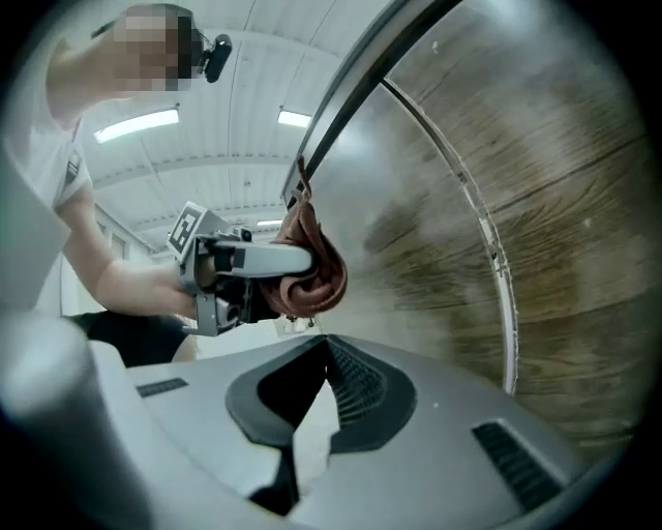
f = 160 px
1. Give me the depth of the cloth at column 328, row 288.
That's 12.8 cm.
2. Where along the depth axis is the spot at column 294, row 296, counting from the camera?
It's 13.2 cm away.
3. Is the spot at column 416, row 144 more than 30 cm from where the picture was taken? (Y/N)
N
